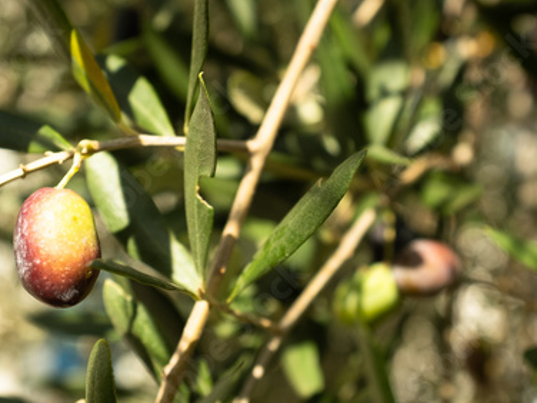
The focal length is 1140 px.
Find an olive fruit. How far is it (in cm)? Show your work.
Pixel: (56, 246)
Endpoints: (52, 187), (60, 306)
Size in pixels = sqrt((60 - 52)**2 + (306 - 187)**2) = 119 px
Actual size ~ 2.3 cm
Distance from the camera = focal length * actual size / size in pixels = 1140 * 2.3 / 119 = 22.0 cm
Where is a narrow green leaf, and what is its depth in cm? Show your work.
Pixel: (193, 175)
Endpoints: (200, 77), (200, 275)
Size in pixels = 275 - 77 = 198 px
Actual size ~ 3.9 cm
Distance from the camera = focal length * actual size / size in pixels = 1140 * 3.9 / 198 = 22.5 cm
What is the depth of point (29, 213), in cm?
22.4
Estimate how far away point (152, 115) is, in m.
0.265
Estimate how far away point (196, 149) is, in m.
0.225
